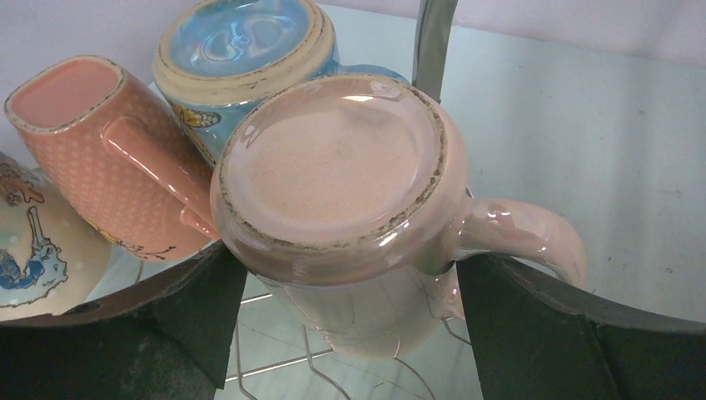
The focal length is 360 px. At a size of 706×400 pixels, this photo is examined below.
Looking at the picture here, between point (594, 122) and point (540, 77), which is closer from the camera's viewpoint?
point (594, 122)

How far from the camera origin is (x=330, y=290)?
0.327 feet

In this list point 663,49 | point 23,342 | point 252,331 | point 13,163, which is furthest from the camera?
point 663,49

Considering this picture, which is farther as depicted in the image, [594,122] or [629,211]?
[594,122]

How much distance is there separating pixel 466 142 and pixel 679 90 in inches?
8.62

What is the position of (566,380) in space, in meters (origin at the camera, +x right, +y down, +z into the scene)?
(0.043, 0.036, 0.072)

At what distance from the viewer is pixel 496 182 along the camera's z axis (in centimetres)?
30.0

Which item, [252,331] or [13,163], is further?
[252,331]

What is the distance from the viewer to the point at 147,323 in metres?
0.07

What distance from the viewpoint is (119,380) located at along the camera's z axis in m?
0.07

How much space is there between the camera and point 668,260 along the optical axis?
251 mm

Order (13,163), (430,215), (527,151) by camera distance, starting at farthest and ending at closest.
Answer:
(527,151) > (13,163) > (430,215)

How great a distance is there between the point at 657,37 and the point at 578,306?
42.5 cm

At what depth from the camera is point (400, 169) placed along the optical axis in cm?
10.6

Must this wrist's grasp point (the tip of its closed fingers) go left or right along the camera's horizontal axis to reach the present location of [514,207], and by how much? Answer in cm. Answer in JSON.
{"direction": "right", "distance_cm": 5.3}

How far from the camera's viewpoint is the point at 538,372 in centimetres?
8.2

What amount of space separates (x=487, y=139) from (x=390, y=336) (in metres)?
0.23

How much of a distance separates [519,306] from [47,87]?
8.51 inches

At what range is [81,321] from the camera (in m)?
0.06

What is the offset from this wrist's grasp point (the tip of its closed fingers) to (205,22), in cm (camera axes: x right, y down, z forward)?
(-6.7, -9.8, 1.3)

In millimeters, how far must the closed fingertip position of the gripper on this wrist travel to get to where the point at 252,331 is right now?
142

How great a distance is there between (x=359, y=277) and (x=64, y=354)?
0.06 meters

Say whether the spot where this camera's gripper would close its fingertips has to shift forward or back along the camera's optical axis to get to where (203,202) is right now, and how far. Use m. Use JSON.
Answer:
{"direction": "forward", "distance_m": 0.026}

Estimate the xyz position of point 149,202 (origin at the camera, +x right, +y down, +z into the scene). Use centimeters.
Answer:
(-10.8, 0.1, 18.7)

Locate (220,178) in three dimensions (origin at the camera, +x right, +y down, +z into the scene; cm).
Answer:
(-4.3, -0.7, 11.3)

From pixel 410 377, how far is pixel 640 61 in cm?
39.6

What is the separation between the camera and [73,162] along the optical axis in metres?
0.16
